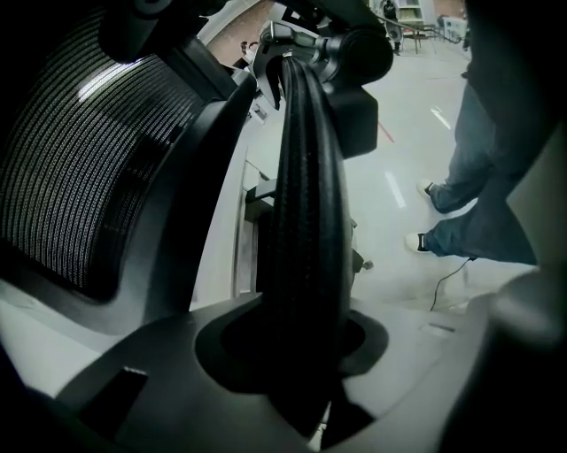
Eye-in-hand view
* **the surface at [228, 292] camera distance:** 53cm.
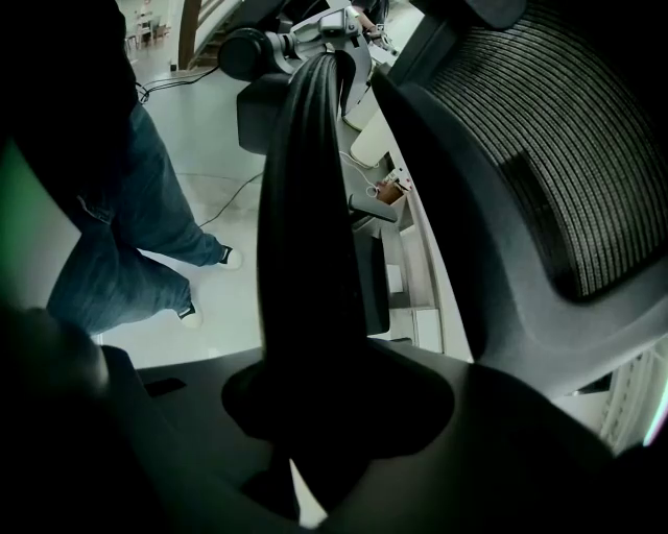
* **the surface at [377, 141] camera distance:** 111cm.
